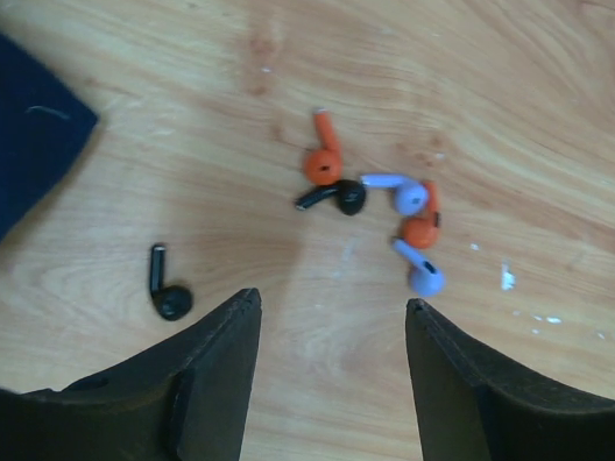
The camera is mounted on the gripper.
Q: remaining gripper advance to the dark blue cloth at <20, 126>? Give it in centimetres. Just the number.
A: 4
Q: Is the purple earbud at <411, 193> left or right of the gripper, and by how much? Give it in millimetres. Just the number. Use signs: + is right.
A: 36
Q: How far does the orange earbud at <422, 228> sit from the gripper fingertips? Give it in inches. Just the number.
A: 3
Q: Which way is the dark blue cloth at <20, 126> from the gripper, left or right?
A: left
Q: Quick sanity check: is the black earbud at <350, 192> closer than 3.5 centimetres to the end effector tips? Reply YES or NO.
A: NO
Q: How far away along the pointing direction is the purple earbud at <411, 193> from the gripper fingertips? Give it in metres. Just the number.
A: 0.07
